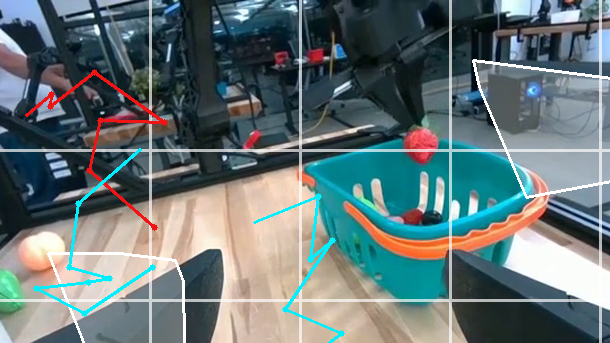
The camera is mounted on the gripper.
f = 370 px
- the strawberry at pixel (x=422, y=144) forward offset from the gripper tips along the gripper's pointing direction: 0.239 metres.
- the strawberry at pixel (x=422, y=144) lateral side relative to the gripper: Right.
